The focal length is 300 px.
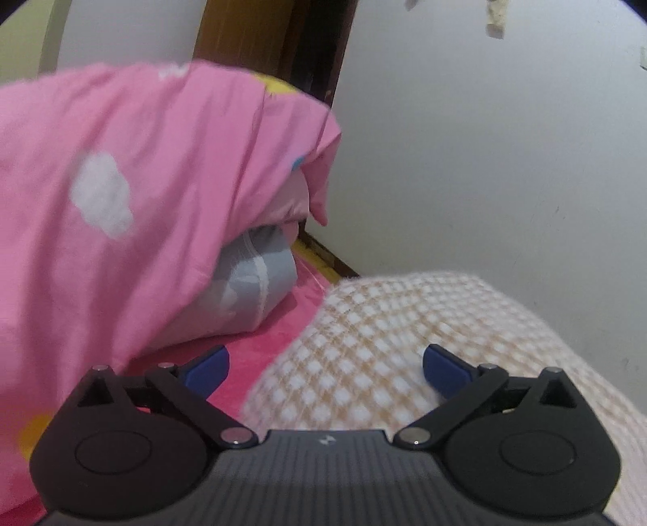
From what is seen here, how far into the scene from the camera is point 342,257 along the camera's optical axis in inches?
61.97

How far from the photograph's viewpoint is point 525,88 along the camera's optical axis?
0.673 metres

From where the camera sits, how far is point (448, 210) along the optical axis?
1.039 m

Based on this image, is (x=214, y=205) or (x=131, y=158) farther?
(x=214, y=205)

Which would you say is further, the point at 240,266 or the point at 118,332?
the point at 240,266

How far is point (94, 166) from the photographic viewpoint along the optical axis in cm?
19.6

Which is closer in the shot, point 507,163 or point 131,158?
point 131,158

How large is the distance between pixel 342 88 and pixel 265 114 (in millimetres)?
1295

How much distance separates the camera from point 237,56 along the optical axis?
60.27 inches

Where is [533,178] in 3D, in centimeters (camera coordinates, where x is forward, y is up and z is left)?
(74.7, 31.0, -66.5)

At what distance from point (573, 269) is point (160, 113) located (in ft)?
3.458

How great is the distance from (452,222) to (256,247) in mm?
877

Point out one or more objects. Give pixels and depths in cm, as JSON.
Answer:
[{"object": "grey pillow", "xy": [255, 278], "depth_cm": 37.4}, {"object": "pink quilt", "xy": [141, 182], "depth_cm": 23.6}]

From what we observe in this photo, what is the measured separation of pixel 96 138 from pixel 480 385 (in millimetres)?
335

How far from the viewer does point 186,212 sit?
0.276 meters

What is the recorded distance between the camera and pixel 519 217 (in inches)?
32.26

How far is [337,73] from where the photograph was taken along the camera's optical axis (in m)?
1.360

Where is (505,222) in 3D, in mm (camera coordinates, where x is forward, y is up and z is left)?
(864, 178, -606)
